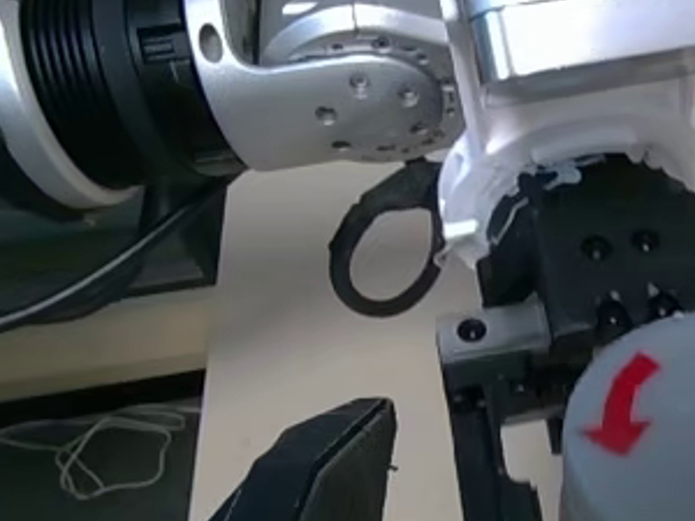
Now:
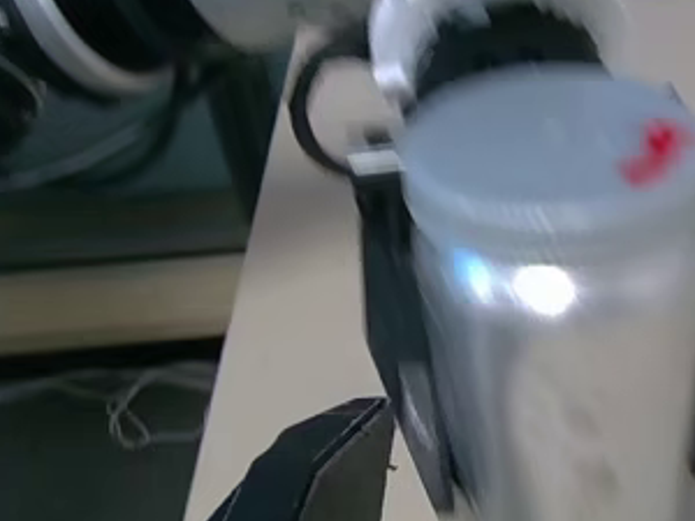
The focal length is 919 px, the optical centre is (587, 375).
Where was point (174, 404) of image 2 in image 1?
[127, 448]
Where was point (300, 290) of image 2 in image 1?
[286, 366]
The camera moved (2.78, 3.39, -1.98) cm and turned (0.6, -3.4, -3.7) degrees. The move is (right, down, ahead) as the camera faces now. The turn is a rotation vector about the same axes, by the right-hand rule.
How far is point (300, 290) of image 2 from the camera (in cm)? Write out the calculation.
Match in image 1: (286, 366)
Lens distortion: small
With the camera's turn undone = (286, 366) rotated by (-0.6, 3.4, 3.7) degrees = (346, 358)
Shift in y = 358 - 290 = 68 px
Pixels from centre = 358 - 375 = -17 px
Depth = (focal length × move down - pixels from centre × move ahead) / shift = (919 × 3.39 - (-17) × (-1.98)) / 68 = (3115.41 - 33.66) / 68 = 3081.75 / 68 = 45.3 cm
